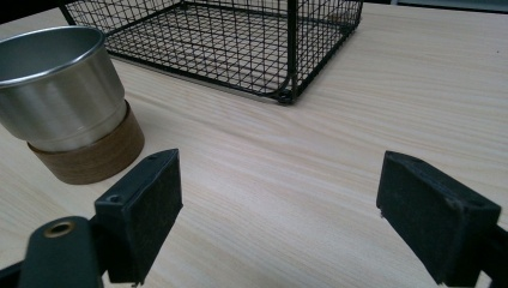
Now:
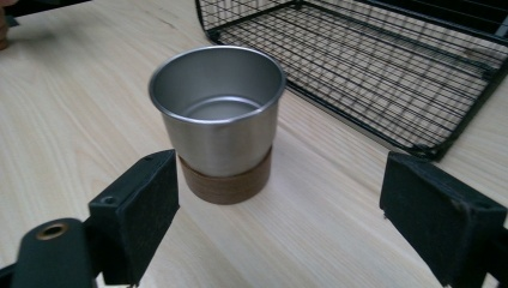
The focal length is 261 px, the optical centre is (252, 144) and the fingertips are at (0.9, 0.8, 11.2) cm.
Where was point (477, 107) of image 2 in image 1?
[331, 53]
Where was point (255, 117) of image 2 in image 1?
[74, 66]
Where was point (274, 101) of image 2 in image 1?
[92, 50]
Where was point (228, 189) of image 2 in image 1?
[86, 162]
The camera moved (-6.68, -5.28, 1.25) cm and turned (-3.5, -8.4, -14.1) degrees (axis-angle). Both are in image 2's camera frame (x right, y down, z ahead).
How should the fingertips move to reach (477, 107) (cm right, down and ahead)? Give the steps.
Match in image 1: (331, 53)
Lens distortion: small
Corrected for the turn = (331, 53) rotated by (3.5, 8.4, 14.1) degrees = (401, 57)
Disparity in x = 401 - 477 = -76 px
Pixels from centre = 401 - 252 = 149 px
Depth = (focal length * move right - pixels from centre * move ahead) / disparity = (261 * (-6.68) - 149 * 1.25) / (-76) = (-1743.48 - 186.25) / (-76) = -1929.73 / (-76) = 25.4 cm
Right of the camera ≈ 22.1 cm
Down from the camera ≈ -3.7 cm
From the fingertips = (right, down, depth) - fingertips = (22.1, -3.7, 25.4) - (0.9, 0.8, 11.2) = (21.2, -4.5, 14.2) cm
Between the fingers? no
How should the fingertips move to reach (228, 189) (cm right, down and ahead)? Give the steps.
Match in image 1: (86, 162)
Lens distortion: small
Corrected for the turn = (86, 162) rotated by (3.5, 8.4, 14.1) degrees = (137, 112)
Disparity in x = 137 - 228 = -91 px
Pixels from centre = 137 - 252 = -115 px
Depth = (focal length * move right - pixels from centre * move ahead) / disparity = (261 * (-6.68) - (-115) * 1.25) / (-91) = (-1743.48 - (-143.75)) / (-91) = -1599.73 / (-91) = 17.6 cm
Right of the camera = (x - centre x) * depth / focal length = (228 - 252) * 17.6 / 261 = -1.6 cm
Down from the camera = (y - centre y) * depth / focal length = (189 - 144) * 17.6 / 261 = 3.0 cm
From the fingertips = (right, down, depth) - fingertips = (-1.6, 3.0, 17.6) - (0.9, 0.8, 11.2) = (-2.5, 2.2, 6.4) cm
Between the fingers? no
